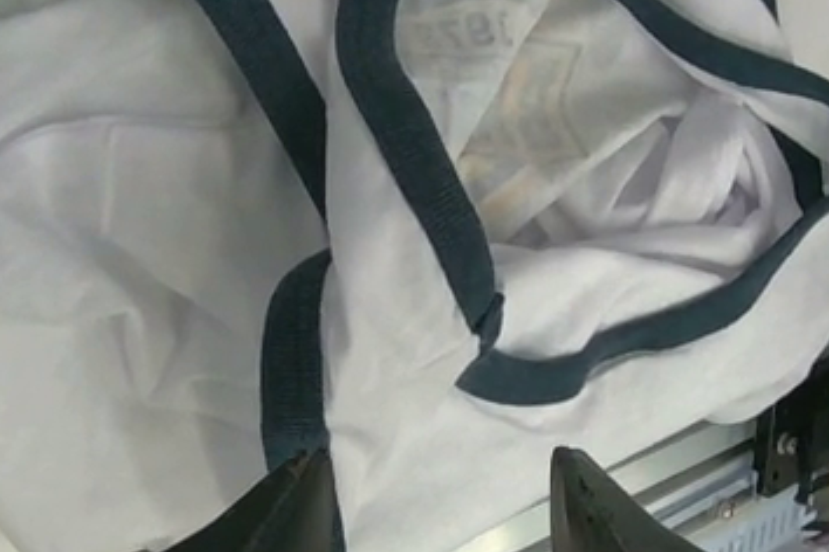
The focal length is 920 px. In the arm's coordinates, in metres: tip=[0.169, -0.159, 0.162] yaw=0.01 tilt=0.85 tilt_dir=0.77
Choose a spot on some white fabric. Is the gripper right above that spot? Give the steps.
White fabric: at (78, 237)
Spot straight below the gripper: (161, 317)
Gap right in the image ≈ -0.017 m
Gap up in the image ≈ 0.022 m
Image right, in the arm's axes = (cos(yaw), sin(yaw)) = (cos(0.01), sin(0.01)) = (1.000, 0.010)
Image up, in the arm's axes = (-sin(yaw), cos(yaw)) = (-0.010, 1.000)
Move = gap right × image right + gap up × image up = -0.017 × (1.000, 0.010) + 0.022 × (-0.010, 1.000) = (-0.017, 0.022) m
Target = tip + move = (0.169, -0.159) + (-0.017, 0.022) = (0.152, -0.137) m
Length of the move = √((-0.017)² + 0.022²) = 0.028 m
Lined up (within 0.02 m)? 0.028 ≥ 0.02, so no
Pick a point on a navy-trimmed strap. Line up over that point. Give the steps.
Navy-trimmed strap: at (396, 115)
Spot straight below the gripper: (161, 317)
Gap right in the image ≈ 0.049 m
Gap up in the image ≈ 0.049 m
Image right, in the arm's axes = (cos(yaw), sin(yaw)) = (cos(0.01), sin(0.01)) = (1.000, 0.010)
Image up, in the arm's axes = (-sin(yaw), cos(yaw)) = (-0.010, 1.000)
Move = gap right × image right + gap up × image up = 0.049 × (1.000, 0.010) + 0.049 × (-0.010, 1.000) = (0.049, 0.049) m
Target = tip + move = (0.169, -0.159) + (0.049, 0.049) = (0.218, -0.110) m
Length of the move = √(0.049² + 0.049²) = 0.069 m
Lined up already (within 0.02 m)? 0.069 ≥ 0.02, so no
